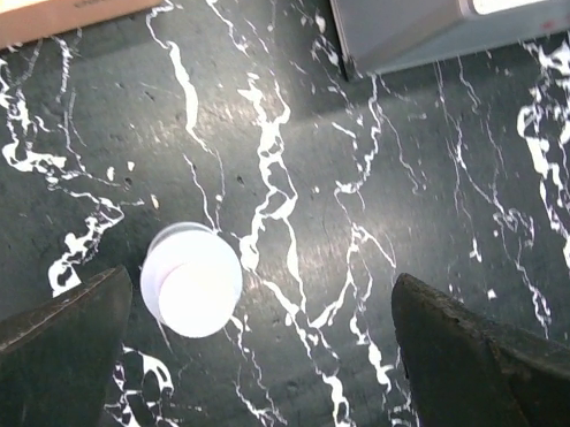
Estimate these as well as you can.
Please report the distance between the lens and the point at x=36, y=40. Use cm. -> 24
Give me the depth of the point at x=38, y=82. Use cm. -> 24
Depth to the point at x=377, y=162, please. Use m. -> 0.29
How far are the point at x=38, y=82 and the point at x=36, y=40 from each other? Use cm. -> 2
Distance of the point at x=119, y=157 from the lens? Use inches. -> 10
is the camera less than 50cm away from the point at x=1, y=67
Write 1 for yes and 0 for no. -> 1
